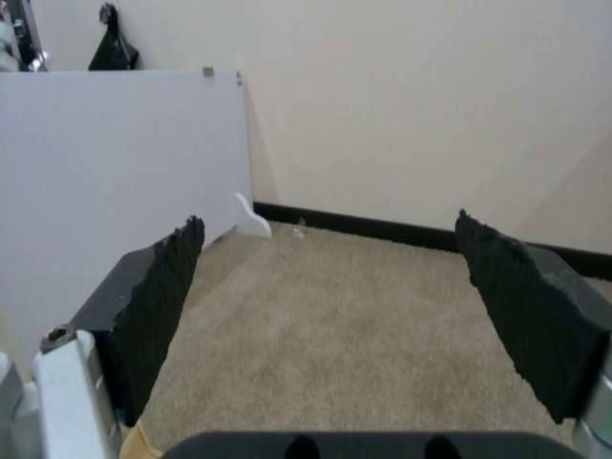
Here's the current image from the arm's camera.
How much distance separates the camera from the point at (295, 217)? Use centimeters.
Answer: 111.1 cm.
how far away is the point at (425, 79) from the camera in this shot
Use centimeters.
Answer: 82.3 cm.
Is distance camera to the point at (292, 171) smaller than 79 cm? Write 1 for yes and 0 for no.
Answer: 0
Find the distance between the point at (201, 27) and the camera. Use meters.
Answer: 1.074 m.
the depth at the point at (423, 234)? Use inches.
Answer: 36.5 in.
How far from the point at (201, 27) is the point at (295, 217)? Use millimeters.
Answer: 591 mm.
